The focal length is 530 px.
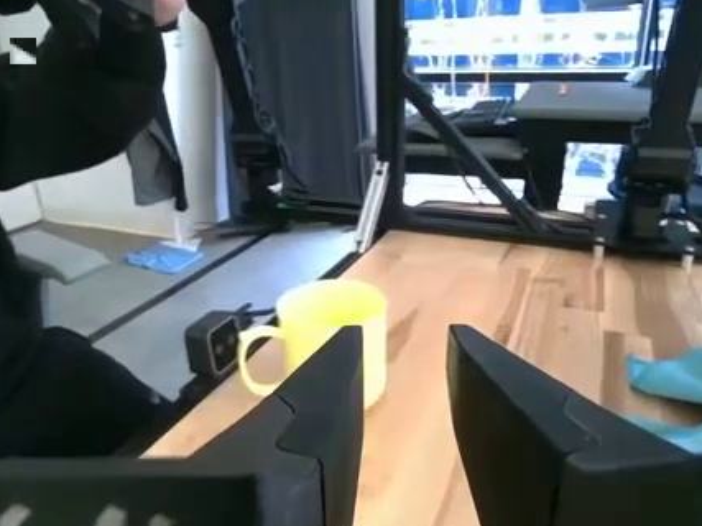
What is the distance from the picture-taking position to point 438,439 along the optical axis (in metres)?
0.406

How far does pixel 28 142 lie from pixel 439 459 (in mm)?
559

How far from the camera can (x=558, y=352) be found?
50.8cm

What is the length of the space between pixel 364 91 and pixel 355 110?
4.79 inches

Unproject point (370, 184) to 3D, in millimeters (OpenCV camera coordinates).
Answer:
(30, -117, 805)

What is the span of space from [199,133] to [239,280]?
3.328 feet

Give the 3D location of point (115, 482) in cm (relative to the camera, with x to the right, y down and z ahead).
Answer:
(-1.5, 1.4, 3.5)

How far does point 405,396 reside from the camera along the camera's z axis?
456 millimetres

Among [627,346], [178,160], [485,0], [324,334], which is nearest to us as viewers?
[324,334]

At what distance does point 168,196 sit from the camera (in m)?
2.905

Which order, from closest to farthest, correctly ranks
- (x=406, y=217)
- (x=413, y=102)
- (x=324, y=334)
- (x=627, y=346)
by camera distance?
(x=324, y=334), (x=627, y=346), (x=413, y=102), (x=406, y=217)

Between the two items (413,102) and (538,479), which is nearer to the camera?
(538,479)

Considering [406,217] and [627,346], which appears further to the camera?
[406,217]

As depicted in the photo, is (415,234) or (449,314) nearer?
(449,314)

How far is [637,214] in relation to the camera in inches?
27.61

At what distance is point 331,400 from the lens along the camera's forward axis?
72 mm

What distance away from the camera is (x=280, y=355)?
52.2 cm

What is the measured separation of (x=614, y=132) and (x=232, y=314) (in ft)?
2.703

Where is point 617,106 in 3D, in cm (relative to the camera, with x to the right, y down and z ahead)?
(51.4, -30.3, 101.4)

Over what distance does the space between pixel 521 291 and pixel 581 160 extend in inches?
21.53

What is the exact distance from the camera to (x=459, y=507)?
34.7 cm

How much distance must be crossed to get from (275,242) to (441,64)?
1.588 metres

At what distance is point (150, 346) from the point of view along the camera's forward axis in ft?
6.935
